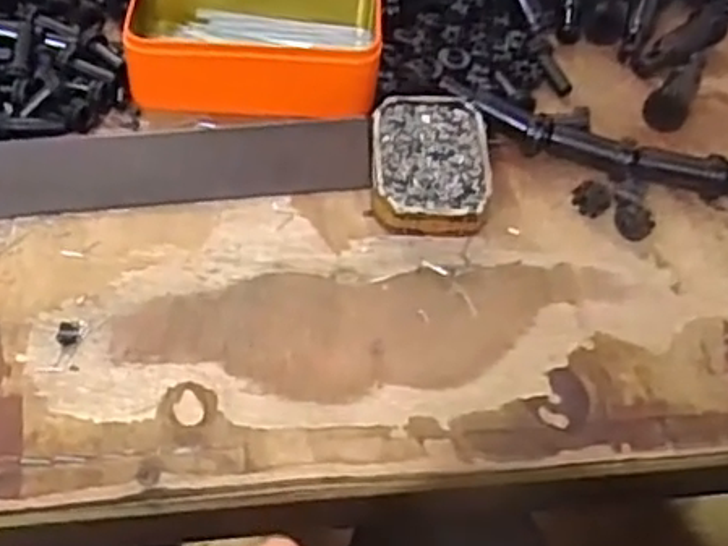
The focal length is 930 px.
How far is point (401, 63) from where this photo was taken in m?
0.536

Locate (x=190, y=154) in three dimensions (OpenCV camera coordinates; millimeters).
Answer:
(-93, -64, 495)

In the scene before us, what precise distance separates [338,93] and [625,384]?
219 mm

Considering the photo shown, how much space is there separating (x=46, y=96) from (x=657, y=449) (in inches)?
14.25

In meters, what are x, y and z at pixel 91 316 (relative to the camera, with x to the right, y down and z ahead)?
(-0.131, 0.021, 0.440)

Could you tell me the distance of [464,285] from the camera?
47.2 cm

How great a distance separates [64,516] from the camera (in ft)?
1.272

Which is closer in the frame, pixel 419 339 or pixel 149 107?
pixel 419 339

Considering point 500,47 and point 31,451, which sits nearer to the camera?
point 31,451

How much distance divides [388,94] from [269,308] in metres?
0.148

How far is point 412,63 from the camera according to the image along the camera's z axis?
533mm

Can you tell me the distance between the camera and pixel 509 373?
44.2cm

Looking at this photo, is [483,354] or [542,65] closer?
[483,354]

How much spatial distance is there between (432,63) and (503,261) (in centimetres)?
13.1

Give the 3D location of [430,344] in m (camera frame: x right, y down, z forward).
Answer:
(0.032, 0.034, 0.451)

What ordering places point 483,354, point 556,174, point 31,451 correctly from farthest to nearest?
point 556,174
point 483,354
point 31,451

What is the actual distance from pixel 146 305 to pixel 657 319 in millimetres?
250

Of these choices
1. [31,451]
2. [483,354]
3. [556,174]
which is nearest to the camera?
[31,451]

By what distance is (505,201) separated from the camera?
507mm

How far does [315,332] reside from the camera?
1.481ft

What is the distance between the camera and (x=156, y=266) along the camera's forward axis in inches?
18.22

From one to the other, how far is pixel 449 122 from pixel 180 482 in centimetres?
24.5

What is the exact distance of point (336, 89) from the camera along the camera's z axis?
521 millimetres
